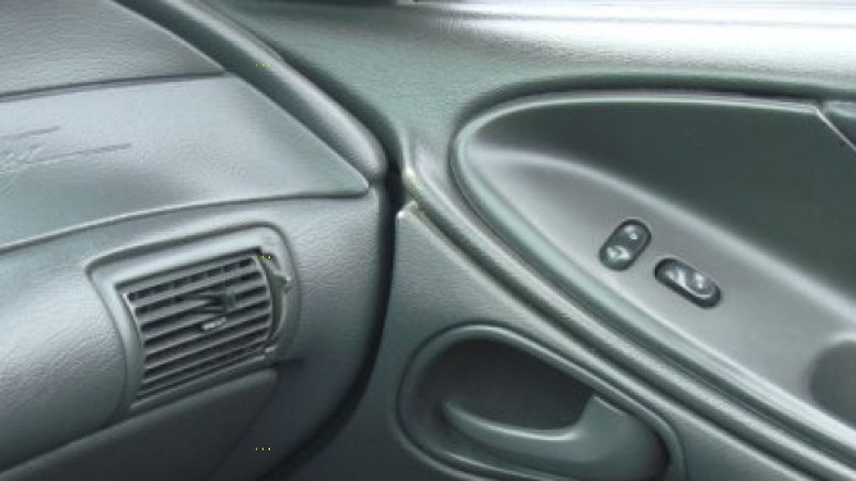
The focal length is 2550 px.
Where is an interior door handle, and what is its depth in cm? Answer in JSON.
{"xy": [573, 443], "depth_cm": 139.3}
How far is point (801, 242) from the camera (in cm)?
141.4
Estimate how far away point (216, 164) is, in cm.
130.9
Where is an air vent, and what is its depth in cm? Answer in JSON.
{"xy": [204, 319], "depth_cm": 128.0}
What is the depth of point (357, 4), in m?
1.380
